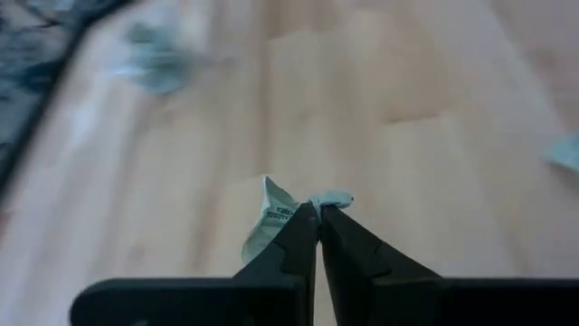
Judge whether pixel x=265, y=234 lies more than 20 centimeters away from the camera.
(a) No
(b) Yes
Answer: (a) No
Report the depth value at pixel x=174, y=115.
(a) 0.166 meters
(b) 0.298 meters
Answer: (b) 0.298 meters
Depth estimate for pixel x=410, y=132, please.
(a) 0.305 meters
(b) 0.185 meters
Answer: (b) 0.185 meters
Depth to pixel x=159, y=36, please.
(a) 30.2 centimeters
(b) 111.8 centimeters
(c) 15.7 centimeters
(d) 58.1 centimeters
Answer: (a) 30.2 centimeters
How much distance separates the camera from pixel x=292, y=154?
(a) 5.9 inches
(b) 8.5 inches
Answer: (b) 8.5 inches
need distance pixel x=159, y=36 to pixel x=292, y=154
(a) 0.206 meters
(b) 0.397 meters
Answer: (a) 0.206 meters
